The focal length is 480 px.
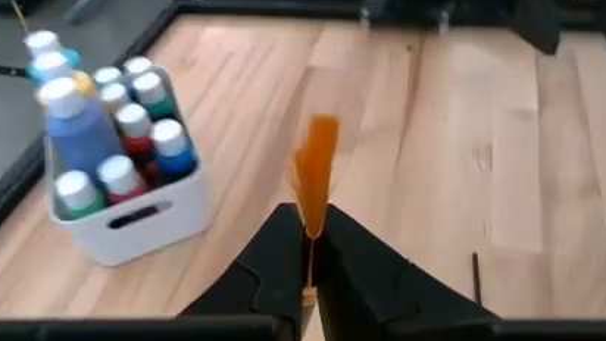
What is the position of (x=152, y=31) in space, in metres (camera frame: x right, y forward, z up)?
(-0.236, 0.717, 0.217)

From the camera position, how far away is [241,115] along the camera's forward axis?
1.897 ft

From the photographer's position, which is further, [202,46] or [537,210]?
[202,46]

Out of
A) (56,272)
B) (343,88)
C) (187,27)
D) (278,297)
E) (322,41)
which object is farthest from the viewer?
(187,27)

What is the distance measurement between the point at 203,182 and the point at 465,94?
1.082 feet

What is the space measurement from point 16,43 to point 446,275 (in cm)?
279.3

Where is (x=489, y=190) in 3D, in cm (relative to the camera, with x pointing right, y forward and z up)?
(17.6, 47.1, -1.8)

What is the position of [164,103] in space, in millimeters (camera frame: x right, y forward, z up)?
(-144, 478, 69)

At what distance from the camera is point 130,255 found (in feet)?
1.435

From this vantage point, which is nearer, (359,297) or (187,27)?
(359,297)

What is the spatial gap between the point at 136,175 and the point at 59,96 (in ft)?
0.294

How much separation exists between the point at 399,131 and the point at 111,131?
0.997 feet

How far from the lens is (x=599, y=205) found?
450mm

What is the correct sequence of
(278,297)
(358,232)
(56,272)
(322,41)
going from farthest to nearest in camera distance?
(322,41), (56,272), (358,232), (278,297)

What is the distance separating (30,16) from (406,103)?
9.442 ft

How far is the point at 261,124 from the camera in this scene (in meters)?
0.564

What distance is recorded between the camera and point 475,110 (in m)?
0.549

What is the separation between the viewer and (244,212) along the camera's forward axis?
1.556ft

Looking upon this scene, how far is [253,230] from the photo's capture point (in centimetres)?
46.0

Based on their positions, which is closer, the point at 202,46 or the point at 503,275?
the point at 503,275

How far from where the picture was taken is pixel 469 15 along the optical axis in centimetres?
65.7

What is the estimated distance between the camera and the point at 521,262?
1.365ft

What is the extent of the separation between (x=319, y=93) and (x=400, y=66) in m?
0.113
